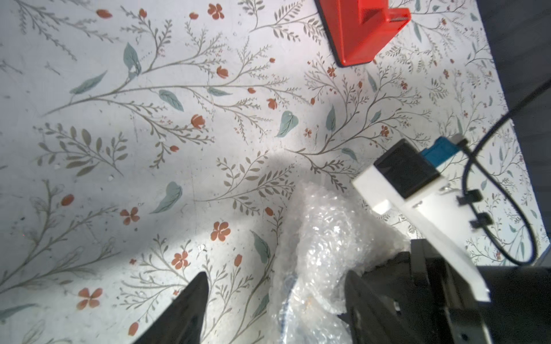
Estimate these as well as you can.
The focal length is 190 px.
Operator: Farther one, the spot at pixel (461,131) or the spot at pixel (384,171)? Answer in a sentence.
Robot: My answer is the spot at pixel (461,131).
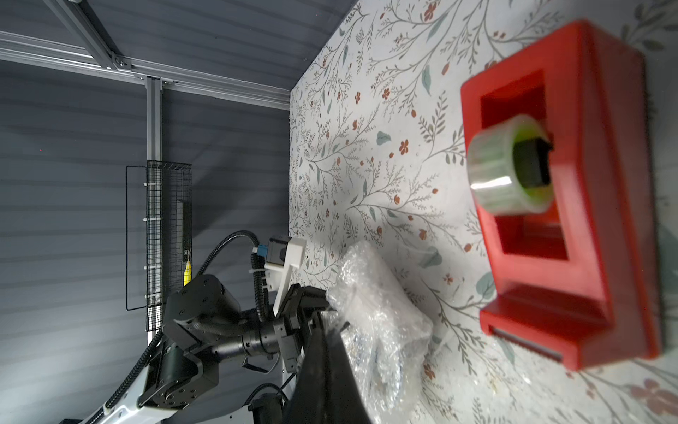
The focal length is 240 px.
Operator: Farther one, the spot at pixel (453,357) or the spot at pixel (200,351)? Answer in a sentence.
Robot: My answer is the spot at pixel (200,351).
